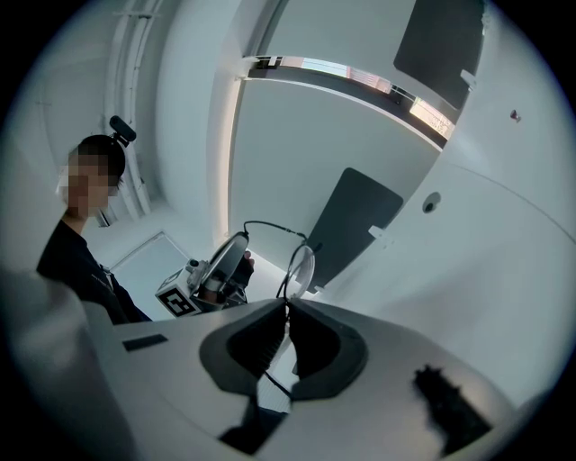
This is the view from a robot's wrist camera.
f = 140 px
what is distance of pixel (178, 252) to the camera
40.6in
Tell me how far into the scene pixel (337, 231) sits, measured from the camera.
22.3in
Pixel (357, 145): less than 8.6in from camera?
no
